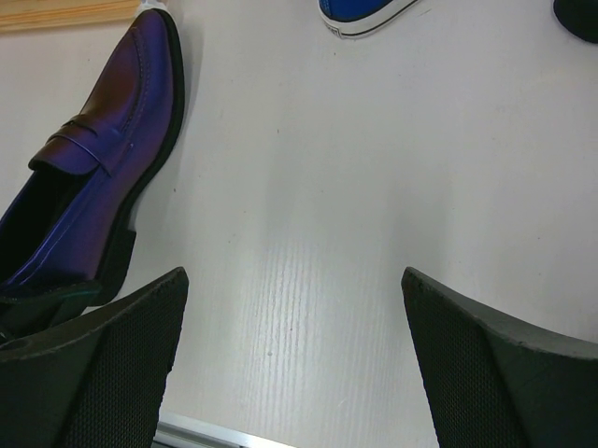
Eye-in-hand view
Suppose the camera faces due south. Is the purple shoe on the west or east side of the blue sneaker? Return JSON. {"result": "east"}
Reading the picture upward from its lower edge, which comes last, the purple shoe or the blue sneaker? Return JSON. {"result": "the blue sneaker"}
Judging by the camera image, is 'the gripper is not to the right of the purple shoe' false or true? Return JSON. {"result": "false"}
